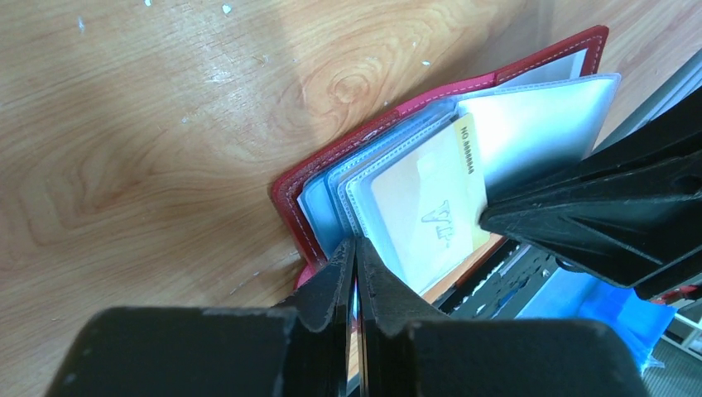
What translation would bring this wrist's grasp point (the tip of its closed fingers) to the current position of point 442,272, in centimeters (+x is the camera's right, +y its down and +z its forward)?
(4.6, 2.0, 3.8)

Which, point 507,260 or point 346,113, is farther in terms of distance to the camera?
point 507,260

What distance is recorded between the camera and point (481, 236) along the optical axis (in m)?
0.192

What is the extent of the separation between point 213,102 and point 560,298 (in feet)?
1.775

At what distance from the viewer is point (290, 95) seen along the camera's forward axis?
11.3 centimetres

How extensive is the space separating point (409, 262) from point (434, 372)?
139mm

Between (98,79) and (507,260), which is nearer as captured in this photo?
(98,79)

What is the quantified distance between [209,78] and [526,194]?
148 millimetres

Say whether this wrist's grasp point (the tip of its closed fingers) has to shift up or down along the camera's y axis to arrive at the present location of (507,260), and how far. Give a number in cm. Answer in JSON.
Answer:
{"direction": "down", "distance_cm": 3.2}

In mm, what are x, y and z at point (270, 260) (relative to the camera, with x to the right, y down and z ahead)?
(-33, 22, 136)

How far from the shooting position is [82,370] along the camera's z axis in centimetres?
3.0

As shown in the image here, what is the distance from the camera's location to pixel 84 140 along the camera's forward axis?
84 millimetres

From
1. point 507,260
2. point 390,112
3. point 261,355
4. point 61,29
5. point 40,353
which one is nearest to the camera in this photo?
point 261,355

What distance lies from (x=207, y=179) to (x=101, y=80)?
3.6 cm

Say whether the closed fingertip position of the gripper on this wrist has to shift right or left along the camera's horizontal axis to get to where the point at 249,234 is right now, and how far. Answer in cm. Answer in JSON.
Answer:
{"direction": "left", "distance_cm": 3.6}

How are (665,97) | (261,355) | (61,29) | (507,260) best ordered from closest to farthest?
1. (261,355)
2. (61,29)
3. (507,260)
4. (665,97)

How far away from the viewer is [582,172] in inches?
6.47

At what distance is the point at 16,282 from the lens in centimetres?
8.7

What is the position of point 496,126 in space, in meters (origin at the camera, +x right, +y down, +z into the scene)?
(0.060, -0.032, 0.154)

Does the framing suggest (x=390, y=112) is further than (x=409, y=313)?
Yes

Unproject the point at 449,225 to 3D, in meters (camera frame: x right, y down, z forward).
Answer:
(0.044, 0.011, 0.172)

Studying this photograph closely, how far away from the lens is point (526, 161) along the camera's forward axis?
0.172 m

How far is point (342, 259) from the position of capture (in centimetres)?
11.4

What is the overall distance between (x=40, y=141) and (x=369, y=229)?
102mm

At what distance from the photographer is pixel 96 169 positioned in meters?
0.088

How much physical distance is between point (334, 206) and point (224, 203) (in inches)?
1.52

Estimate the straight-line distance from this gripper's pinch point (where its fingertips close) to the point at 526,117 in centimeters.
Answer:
9.3
